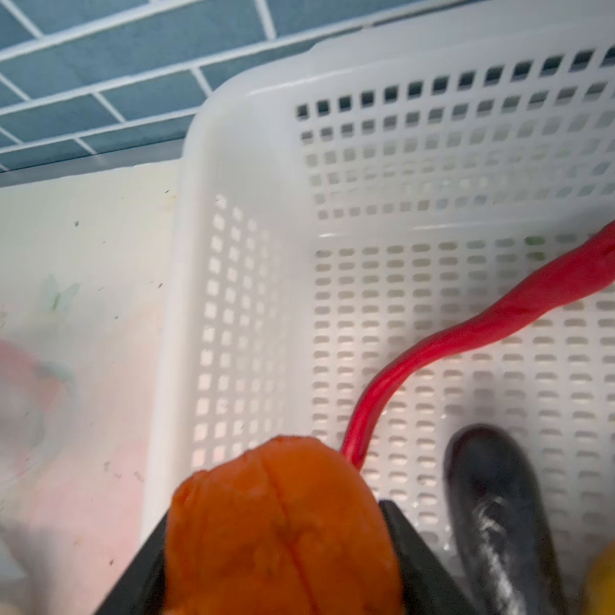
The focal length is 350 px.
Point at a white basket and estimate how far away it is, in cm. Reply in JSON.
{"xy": [401, 163], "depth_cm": 18.8}
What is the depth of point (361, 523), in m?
0.070
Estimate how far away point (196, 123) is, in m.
0.166
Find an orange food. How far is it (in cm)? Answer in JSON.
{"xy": [278, 534], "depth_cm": 6.7}
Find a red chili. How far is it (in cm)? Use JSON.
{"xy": [613, 252], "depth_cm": 17.8}
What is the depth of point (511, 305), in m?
0.187
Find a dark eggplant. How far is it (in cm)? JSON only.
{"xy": [500, 524], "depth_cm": 14.8}
